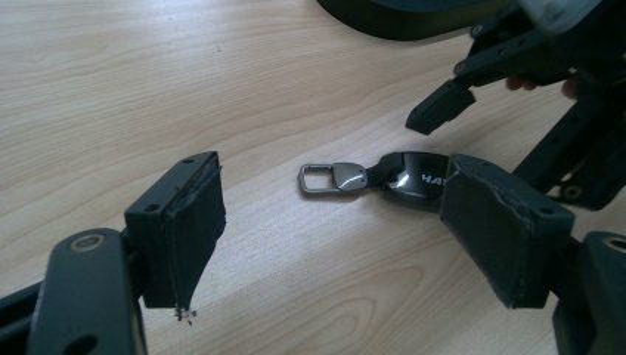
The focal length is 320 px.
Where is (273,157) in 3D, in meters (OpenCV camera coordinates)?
(-0.025, -0.013, 0.208)

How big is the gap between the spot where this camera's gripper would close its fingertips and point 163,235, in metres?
0.055

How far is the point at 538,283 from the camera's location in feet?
0.249

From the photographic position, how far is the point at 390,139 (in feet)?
0.769

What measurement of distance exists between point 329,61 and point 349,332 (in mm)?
200

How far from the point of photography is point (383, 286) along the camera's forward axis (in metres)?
0.181

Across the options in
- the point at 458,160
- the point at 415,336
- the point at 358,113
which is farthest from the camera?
the point at 358,113

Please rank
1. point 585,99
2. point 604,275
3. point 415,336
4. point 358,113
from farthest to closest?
point 358,113
point 415,336
point 585,99
point 604,275

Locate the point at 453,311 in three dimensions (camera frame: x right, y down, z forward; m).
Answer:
(0.080, 0.076, 0.182)

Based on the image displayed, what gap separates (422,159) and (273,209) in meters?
0.100

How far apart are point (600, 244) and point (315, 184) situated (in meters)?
0.150

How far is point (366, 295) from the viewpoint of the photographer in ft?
0.579

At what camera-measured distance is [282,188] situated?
0.198 meters

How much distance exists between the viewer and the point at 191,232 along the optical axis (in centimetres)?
8.3

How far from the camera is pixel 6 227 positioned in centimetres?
15.8

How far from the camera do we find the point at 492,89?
28.8 centimetres

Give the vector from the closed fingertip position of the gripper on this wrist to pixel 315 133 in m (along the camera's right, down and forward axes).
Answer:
(-0.003, -0.026, 0.116)

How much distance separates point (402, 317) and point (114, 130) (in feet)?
0.658

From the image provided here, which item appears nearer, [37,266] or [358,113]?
[37,266]

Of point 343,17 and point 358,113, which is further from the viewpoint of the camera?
point 343,17

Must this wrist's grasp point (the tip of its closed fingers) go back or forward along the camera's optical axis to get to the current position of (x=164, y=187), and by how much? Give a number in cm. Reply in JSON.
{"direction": "back", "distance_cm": 2.6}

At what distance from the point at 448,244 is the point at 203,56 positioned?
0.216 meters

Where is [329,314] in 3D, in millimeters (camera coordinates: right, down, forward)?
(9, 72, 168)

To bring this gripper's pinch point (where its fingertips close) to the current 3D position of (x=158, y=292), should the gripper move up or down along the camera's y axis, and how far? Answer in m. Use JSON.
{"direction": "down", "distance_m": 0.032}

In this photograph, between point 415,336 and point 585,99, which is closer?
point 585,99

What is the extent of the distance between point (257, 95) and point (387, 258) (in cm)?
14.2

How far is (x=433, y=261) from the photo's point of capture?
19.4cm
